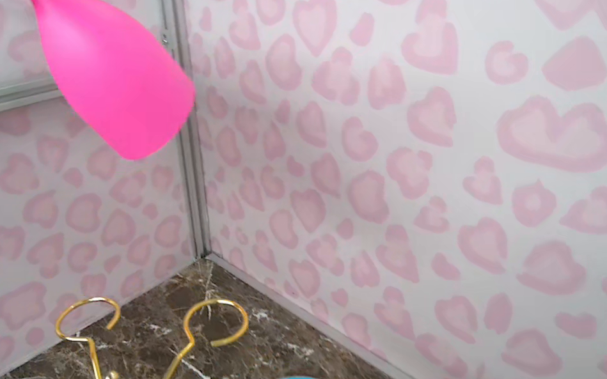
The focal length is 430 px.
Estimate the camera's range to the point at <474, 274>. Report lengths in inches.

22.0 in.

Compute the depth of the point at <504, 16> in camera coordinates. Report lengths in inches.

18.3 in.

Would you say the point at <572, 287> sits under 9 in away from the camera?

No.

Compute the norm of the vector from the point at <474, 274> to the point at <398, 118>. Report lengths in inches.

8.0 in.

Quick sanity check: the point at <529, 181> more than 40 in out from the camera?

No.

depth of the point at <87, 276>
Report lengths in inches.

30.3 in.

Next, the distance between the point at <87, 276> and the point at <529, 181>. Report lengths in inches.

28.7 in.

Tell me if the point at <398, 118> is nearer to the camera than 10 in.

No.

